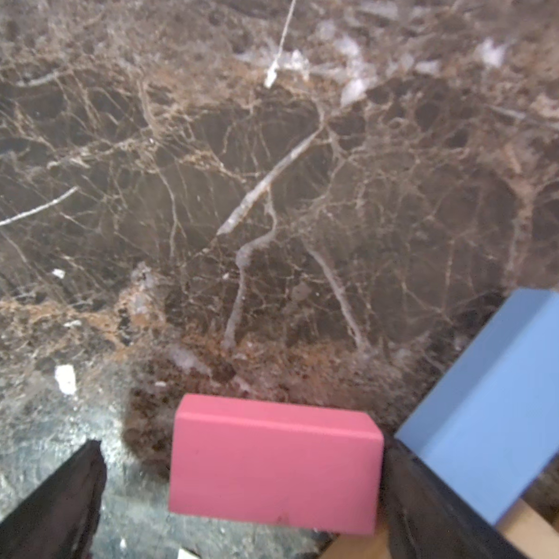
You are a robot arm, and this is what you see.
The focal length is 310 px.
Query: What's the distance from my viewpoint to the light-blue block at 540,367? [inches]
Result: 4in
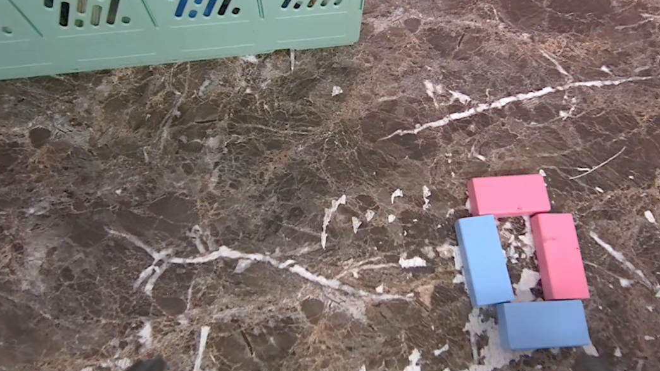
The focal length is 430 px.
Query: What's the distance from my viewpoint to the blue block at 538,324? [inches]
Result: 12in
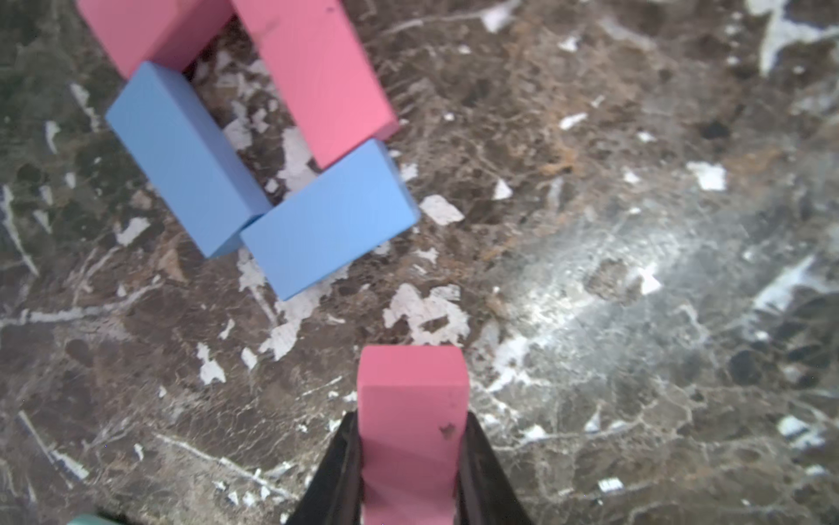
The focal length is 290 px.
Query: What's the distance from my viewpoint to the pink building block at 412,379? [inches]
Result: 3in
